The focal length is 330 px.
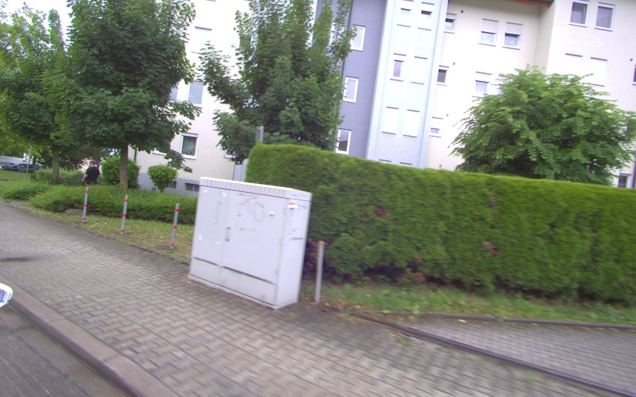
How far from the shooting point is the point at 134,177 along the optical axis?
610 inches

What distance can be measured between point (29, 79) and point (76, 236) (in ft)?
38.1

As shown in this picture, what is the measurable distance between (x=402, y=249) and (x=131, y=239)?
6.03m

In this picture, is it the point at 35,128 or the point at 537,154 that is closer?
the point at 537,154

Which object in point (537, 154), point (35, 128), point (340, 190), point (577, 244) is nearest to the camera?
point (340, 190)

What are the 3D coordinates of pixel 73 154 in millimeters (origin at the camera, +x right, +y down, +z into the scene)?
(-11784, -2434, 15642)

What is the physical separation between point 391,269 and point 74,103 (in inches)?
394

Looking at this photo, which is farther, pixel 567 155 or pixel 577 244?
pixel 567 155

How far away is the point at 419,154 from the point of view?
693 inches

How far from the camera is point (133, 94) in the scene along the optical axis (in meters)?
9.77

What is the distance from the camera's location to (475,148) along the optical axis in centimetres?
1209

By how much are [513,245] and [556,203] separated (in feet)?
2.98

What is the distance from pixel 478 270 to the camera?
200 inches

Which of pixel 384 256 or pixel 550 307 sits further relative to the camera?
pixel 550 307

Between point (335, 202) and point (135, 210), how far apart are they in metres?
8.32

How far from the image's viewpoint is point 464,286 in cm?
549

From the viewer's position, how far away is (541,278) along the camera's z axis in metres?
5.14

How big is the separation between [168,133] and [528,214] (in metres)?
12.4

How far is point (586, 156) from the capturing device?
11.7 metres

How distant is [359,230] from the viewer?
4818 millimetres

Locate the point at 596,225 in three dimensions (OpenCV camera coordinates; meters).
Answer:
(4.37, 0.27, 5.14)

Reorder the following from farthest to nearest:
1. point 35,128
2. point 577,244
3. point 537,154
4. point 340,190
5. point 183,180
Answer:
point 183,180 → point 35,128 → point 537,154 → point 577,244 → point 340,190

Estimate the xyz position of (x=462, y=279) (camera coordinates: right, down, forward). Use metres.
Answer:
(2.28, 1.11, 5.20)
